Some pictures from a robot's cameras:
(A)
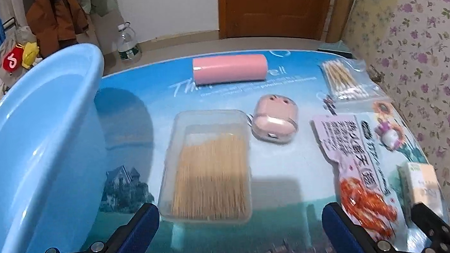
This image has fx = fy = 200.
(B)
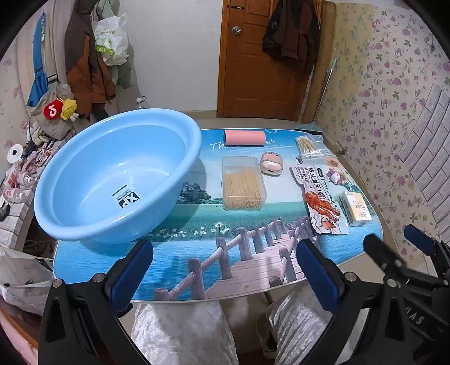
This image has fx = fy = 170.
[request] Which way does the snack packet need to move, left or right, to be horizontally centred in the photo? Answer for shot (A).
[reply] left
